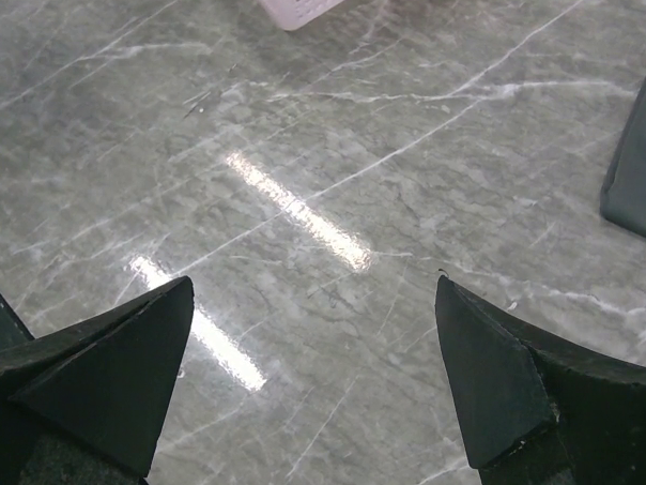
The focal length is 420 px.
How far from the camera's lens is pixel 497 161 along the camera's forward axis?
0.34 meters

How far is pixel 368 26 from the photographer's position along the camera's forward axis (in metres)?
0.40

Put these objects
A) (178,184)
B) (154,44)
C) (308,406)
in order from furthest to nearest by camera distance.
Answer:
1. (154,44)
2. (178,184)
3. (308,406)

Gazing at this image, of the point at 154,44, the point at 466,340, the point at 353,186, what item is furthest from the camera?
the point at 154,44

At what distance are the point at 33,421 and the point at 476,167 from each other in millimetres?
336

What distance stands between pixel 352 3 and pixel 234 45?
12.6cm

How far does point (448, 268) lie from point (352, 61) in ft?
0.70

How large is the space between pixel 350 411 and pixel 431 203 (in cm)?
17.3

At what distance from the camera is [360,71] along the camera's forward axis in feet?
1.28

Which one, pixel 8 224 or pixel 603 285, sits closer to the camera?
pixel 603 285

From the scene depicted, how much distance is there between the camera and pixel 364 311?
327mm

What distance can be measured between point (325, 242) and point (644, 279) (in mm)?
236

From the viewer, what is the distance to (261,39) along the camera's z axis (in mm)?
422

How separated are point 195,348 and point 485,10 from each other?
15.66 inches

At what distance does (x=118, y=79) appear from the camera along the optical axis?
1.448ft

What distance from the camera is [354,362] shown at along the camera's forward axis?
31.8 cm

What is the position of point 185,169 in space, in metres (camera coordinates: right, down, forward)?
(-0.129, -0.068, 0.394)

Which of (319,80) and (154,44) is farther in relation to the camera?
(154,44)

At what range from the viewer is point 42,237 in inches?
15.85

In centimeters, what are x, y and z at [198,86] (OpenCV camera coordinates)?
(-12.5, -15.7, 41.9)

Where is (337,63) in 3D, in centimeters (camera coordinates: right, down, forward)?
(1.4, -17.0, 39.6)

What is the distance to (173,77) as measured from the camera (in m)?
0.43

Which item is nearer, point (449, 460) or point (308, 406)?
point (449, 460)
